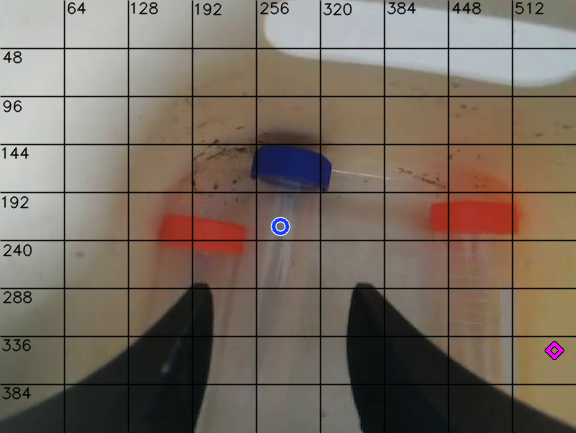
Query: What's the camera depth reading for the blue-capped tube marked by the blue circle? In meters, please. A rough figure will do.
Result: 0.20m
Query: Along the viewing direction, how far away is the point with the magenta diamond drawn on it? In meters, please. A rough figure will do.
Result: 0.17m
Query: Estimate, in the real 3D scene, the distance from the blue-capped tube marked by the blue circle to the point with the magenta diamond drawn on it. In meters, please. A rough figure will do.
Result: 0.12m
